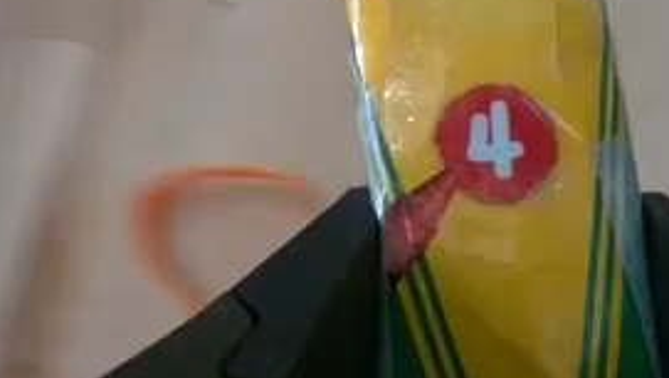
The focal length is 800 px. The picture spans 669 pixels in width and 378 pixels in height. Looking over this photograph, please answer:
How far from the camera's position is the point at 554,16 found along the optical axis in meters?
0.096

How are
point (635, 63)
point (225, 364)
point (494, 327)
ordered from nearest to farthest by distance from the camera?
point (225, 364), point (494, 327), point (635, 63)

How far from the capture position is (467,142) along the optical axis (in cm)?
9.3

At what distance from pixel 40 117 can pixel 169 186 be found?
1.60 inches

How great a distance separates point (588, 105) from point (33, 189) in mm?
154

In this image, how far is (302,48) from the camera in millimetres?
207

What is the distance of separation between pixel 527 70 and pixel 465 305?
0.095 ft

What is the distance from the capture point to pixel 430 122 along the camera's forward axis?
3.71 inches

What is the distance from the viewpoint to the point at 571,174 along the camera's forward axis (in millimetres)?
91

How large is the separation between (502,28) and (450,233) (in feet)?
0.087

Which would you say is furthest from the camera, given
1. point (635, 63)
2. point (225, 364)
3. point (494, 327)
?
point (635, 63)

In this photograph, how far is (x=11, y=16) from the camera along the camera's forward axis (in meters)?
0.224

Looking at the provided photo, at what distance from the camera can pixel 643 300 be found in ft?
0.294

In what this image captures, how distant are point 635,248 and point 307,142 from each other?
4.60 inches

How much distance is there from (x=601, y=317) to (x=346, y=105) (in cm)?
12.0

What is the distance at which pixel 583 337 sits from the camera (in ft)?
0.287

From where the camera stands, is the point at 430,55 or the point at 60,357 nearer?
the point at 430,55

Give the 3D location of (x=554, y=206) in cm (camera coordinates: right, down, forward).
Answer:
(2.5, 0.2, 9.0)

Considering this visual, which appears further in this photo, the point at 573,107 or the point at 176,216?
the point at 176,216

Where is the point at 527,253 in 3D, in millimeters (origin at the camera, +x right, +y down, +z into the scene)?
(22, 7, 89)

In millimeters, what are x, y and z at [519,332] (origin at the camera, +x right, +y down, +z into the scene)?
(20, 16, 88)

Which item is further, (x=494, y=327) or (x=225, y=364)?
(x=494, y=327)

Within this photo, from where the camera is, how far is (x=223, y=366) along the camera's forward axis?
0.214 feet
